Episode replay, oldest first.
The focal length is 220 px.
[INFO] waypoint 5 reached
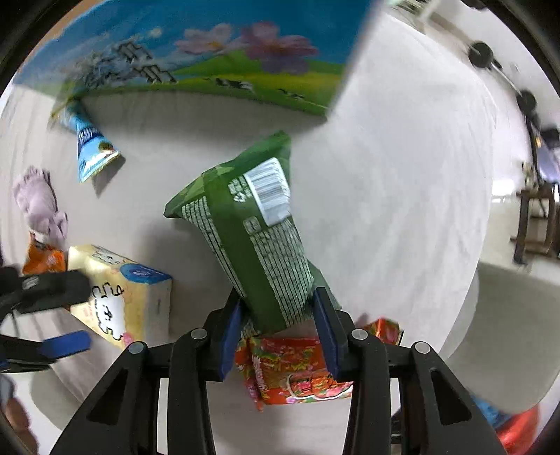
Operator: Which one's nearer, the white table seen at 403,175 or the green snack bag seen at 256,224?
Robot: green snack bag
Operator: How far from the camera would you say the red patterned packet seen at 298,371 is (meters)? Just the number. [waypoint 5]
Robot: 0.108
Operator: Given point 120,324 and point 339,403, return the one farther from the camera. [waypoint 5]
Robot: point 339,403
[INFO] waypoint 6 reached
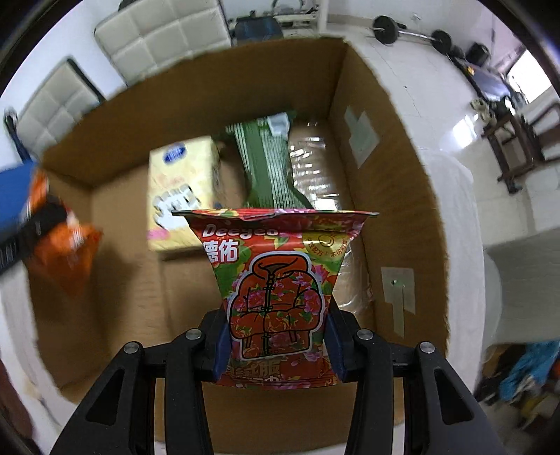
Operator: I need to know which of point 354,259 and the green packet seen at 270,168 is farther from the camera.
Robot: point 354,259
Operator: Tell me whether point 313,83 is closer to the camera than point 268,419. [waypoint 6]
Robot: Yep.
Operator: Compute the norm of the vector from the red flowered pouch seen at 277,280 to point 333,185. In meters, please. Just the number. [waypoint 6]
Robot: 0.129
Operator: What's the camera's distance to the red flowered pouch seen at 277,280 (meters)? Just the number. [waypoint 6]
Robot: 0.087
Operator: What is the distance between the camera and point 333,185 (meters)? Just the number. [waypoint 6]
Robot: 0.186
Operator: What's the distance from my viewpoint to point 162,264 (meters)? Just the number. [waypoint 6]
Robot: 0.191
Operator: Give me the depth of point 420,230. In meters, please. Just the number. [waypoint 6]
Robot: 0.097
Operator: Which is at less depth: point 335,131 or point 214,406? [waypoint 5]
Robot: point 335,131
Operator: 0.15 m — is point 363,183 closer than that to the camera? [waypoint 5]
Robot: Yep.
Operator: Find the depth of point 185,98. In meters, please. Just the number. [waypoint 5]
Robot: 0.109
